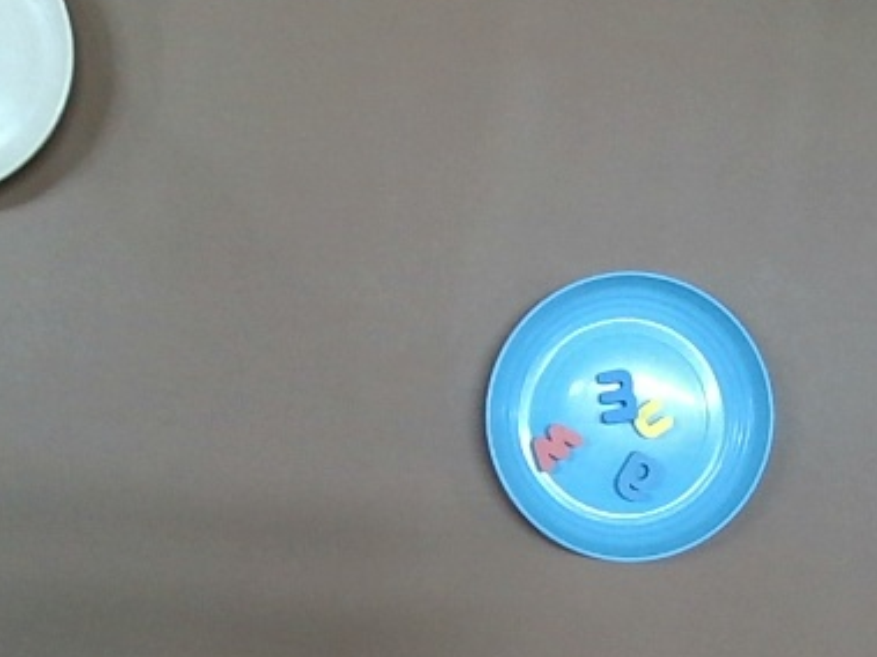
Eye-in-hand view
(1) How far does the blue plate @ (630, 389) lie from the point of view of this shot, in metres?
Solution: 0.63 m
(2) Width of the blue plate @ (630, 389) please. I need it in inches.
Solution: 8 in
